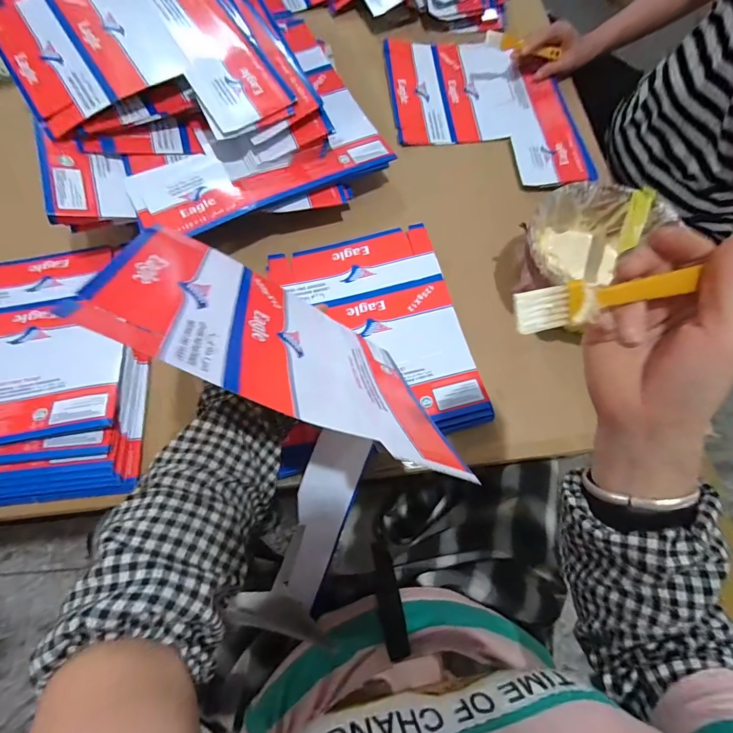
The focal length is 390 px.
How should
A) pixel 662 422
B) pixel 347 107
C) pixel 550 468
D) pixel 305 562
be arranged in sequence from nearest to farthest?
1. pixel 662 422
2. pixel 305 562
3. pixel 550 468
4. pixel 347 107

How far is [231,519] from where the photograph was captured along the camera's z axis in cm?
27.8

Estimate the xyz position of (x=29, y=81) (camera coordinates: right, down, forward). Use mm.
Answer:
(-434, -367, 507)

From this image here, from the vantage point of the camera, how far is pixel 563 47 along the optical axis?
685 millimetres

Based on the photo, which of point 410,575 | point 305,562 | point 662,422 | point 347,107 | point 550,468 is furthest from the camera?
point 347,107

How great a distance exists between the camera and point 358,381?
0.372m

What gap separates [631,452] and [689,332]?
79mm

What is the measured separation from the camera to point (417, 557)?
0.499m

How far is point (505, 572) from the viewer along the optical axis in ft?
1.516

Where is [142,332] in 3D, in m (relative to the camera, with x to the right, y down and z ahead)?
(-0.131, -0.020, 0.230)

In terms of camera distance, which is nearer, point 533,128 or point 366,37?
point 533,128

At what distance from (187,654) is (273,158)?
0.539 metres

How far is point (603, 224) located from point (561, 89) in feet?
1.061

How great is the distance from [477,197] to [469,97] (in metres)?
0.226

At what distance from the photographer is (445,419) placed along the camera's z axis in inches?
18.63

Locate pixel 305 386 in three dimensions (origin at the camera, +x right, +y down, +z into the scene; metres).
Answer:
(-0.047, 0.015, 0.299)

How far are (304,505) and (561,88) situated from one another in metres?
0.812

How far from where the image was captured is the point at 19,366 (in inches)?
18.42

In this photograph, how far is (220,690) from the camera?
42.1cm

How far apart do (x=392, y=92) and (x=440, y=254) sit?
325mm

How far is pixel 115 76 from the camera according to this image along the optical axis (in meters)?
0.506

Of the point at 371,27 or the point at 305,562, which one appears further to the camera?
the point at 371,27

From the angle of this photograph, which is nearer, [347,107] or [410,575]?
[410,575]
